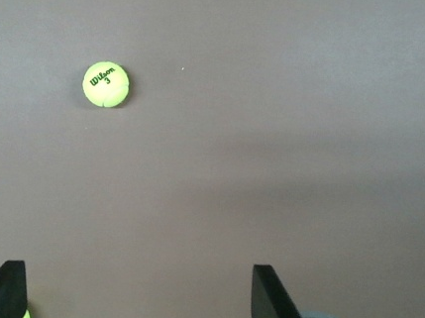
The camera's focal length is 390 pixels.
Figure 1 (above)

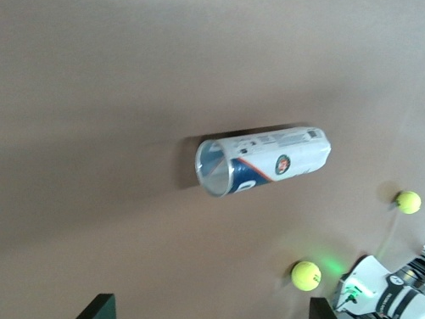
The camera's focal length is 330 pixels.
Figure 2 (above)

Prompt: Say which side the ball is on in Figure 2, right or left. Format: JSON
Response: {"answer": "right"}

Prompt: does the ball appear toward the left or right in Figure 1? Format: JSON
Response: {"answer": "left"}

